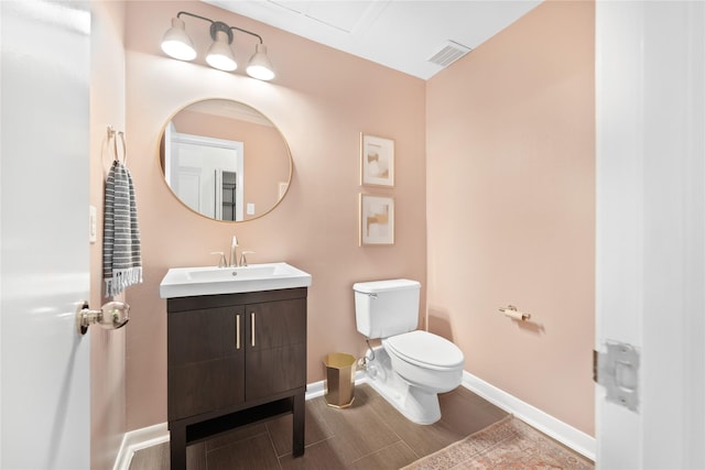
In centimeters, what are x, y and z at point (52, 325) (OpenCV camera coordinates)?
(-50, 15, 48)

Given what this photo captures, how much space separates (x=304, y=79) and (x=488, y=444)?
247 cm

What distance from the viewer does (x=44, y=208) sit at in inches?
18.5

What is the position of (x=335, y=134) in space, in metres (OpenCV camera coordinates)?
(-0.12, -0.72, 2.08)

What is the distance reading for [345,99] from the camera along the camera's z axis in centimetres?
213

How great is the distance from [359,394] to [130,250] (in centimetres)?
164

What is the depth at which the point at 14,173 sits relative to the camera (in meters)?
0.39

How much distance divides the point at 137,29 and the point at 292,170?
107cm

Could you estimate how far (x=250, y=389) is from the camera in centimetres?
134

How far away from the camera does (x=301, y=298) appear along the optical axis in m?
1.45

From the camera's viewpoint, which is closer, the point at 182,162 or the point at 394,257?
the point at 182,162

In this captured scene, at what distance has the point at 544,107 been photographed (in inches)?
65.3

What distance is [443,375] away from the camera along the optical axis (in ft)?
5.12

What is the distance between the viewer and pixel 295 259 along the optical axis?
193 centimetres

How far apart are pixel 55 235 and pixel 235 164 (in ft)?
4.52

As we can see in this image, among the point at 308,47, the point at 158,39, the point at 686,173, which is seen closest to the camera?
the point at 686,173

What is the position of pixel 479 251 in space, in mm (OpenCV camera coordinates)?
(895, 116, 2031)

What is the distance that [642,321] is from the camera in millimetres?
340

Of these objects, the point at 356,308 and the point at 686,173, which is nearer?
the point at 686,173

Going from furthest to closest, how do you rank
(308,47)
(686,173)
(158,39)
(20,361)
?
(308,47)
(158,39)
(20,361)
(686,173)

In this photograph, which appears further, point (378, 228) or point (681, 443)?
point (378, 228)

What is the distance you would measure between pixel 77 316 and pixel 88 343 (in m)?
0.13

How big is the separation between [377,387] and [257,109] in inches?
80.4
